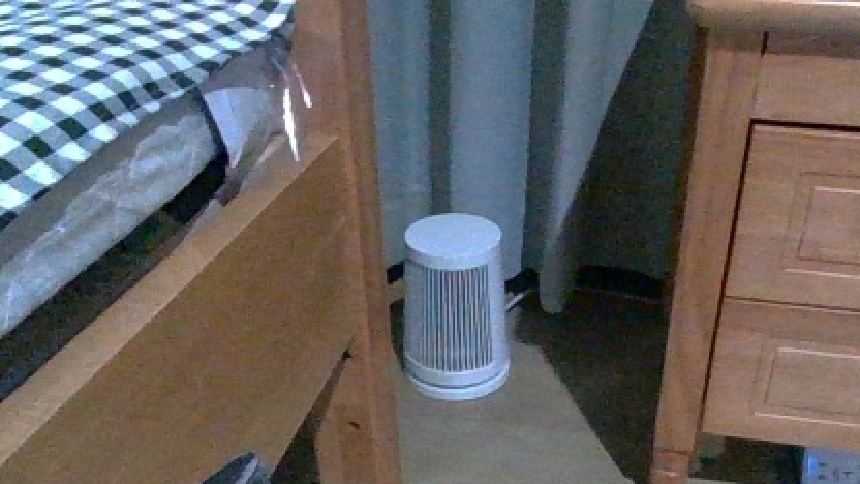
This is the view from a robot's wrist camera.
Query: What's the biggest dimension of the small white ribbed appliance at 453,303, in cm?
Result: 22.2 cm
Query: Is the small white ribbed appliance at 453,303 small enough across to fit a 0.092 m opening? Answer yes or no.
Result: no
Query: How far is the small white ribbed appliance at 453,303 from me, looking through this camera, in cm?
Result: 94.1 cm
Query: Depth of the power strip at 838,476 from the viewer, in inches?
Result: 31.3 in
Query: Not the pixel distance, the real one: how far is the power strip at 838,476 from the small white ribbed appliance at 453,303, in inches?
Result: 17.5 in
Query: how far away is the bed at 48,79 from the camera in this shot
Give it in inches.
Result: 12.8 in
